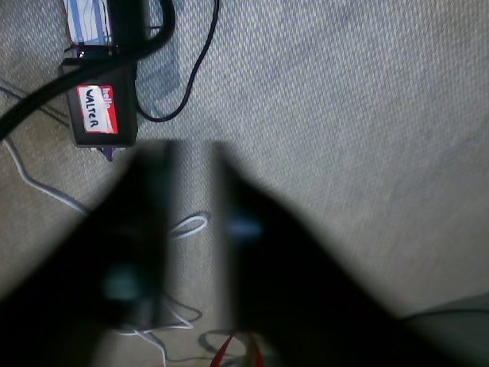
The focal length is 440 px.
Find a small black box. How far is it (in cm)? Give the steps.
Position in the image: (102, 98)
Edge pixels: (100, 77), (103, 146)
Apparent span = sqrt((103 - 100)^2 + (146 - 77)^2) = 69 px
Physical span: about 10.0 cm
Distance = focal length * physical span / apparent span = 440 * 10.0 / 69 = 63.8 cm
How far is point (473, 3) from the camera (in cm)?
61.2
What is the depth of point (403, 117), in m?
0.725
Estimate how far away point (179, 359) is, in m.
1.183
